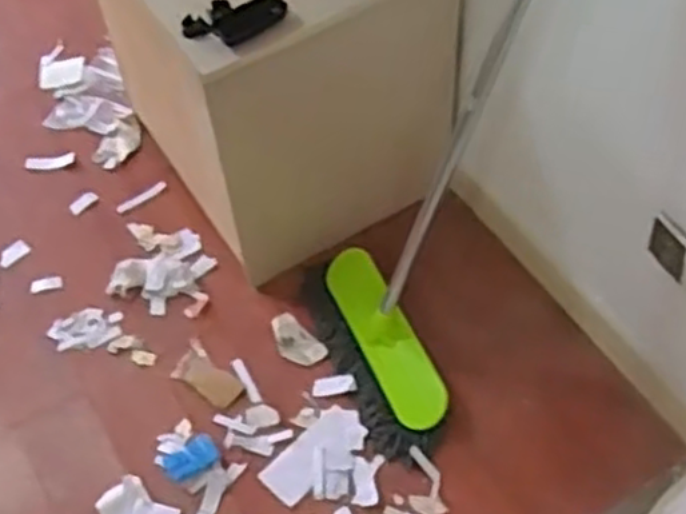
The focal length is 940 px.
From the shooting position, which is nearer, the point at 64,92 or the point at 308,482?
the point at 308,482

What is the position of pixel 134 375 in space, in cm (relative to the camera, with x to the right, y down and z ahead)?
(-37.3, 21.2, 166.7)

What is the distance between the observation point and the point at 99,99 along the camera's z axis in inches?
82.50

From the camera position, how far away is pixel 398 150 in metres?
1.693

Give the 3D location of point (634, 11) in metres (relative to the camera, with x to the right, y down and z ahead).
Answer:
(0.375, -0.316, 1.222)

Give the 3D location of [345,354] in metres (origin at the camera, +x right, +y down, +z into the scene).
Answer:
(0.003, 0.172, 1.662)

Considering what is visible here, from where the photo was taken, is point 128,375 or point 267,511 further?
point 128,375

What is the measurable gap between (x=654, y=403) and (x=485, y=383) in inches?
10.48

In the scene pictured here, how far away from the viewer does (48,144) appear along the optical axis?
207.7 centimetres

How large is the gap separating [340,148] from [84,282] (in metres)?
0.575

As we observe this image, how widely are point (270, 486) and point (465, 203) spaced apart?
0.683 meters

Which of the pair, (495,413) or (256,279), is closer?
(495,413)

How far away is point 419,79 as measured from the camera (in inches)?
63.08

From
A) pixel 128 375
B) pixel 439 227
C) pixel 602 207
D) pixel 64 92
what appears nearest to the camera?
pixel 602 207

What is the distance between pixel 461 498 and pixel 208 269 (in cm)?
64.1

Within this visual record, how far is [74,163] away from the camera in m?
1.997

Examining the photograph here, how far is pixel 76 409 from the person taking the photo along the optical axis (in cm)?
162.3

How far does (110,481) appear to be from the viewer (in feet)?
5.087

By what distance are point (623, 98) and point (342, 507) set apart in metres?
0.757

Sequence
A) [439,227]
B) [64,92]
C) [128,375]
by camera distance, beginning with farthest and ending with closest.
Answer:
1. [64,92]
2. [439,227]
3. [128,375]

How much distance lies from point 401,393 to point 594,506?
0.353 m

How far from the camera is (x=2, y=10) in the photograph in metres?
2.329

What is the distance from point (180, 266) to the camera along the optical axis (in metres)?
1.785
